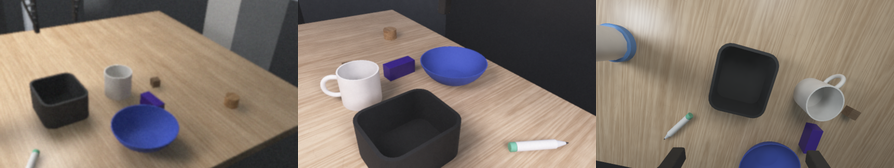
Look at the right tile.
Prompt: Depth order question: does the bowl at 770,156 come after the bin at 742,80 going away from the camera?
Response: yes

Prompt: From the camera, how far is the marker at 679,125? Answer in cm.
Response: 37.5

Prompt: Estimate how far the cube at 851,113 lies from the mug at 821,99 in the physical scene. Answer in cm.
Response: 8.4

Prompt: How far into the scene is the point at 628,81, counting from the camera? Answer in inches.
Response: 14.1

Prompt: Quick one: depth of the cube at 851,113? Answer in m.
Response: 0.362

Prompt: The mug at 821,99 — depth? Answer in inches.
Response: 14.8

